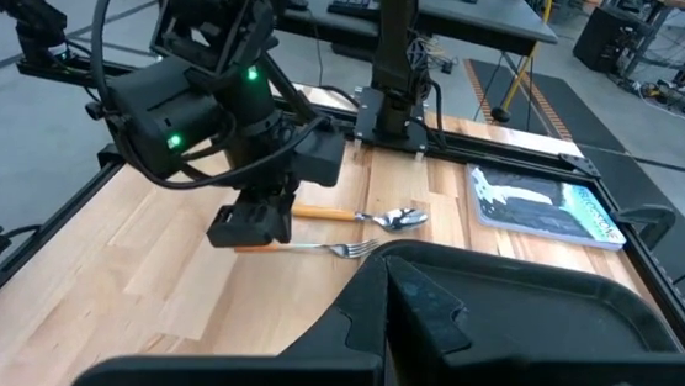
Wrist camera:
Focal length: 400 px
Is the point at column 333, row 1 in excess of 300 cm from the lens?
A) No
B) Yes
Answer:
A) No
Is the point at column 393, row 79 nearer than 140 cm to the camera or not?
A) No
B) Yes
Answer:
B) Yes
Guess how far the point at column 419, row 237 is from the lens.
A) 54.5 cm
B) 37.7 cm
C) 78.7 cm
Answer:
A) 54.5 cm
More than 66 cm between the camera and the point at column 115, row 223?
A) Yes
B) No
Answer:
B) No
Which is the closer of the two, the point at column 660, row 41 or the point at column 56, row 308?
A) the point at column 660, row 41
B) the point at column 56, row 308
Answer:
B) the point at column 56, row 308
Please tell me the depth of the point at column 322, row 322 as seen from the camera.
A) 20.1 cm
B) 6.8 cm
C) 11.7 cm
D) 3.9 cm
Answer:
B) 6.8 cm
